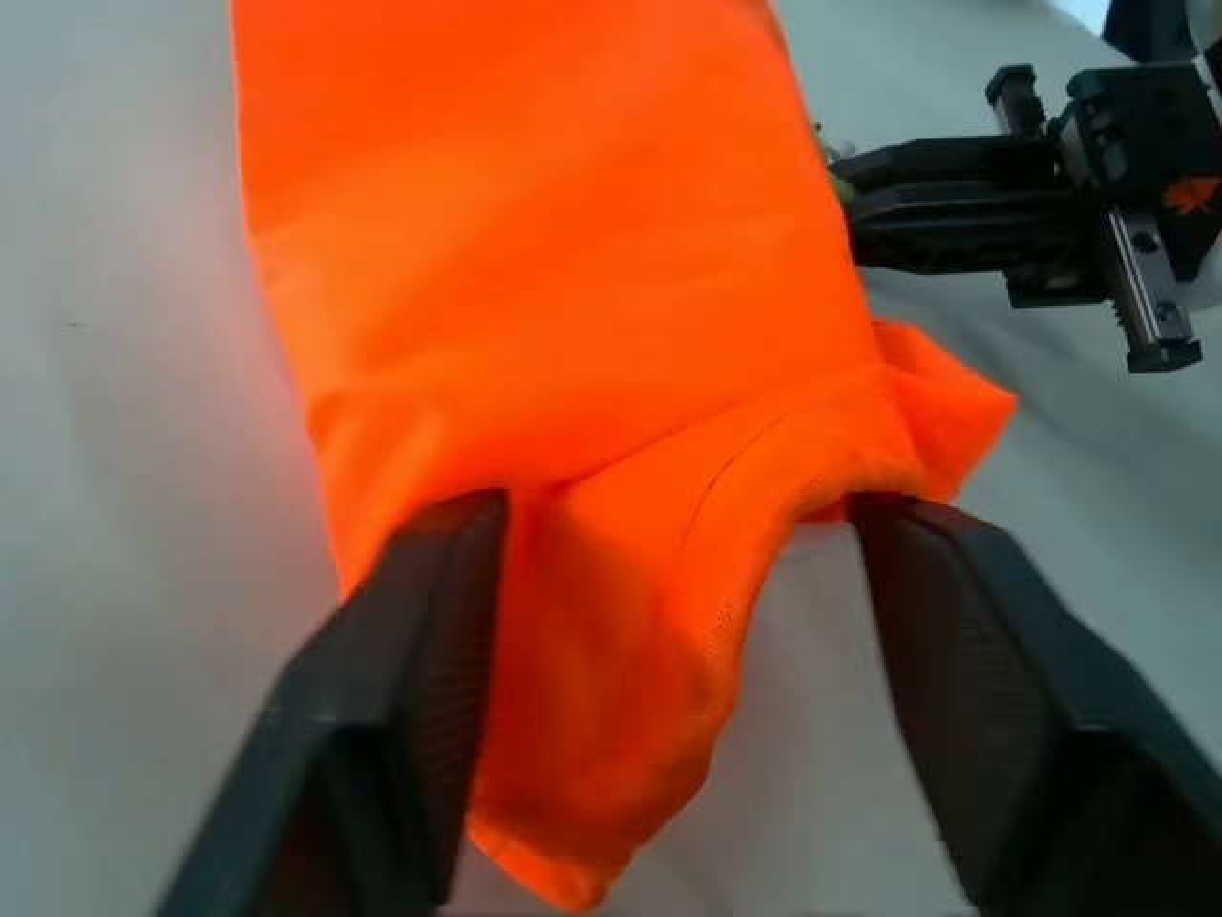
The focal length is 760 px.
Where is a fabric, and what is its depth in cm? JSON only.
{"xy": [669, 386], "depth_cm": 10.6}
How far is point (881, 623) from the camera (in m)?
0.09
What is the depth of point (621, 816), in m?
0.09
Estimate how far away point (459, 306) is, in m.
0.12
